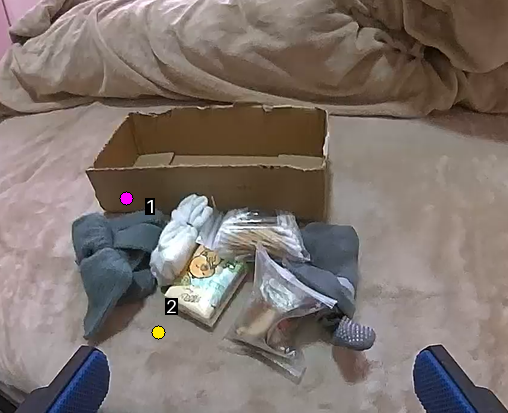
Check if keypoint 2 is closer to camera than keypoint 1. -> yes
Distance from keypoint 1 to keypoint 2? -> 15.7 centimeters
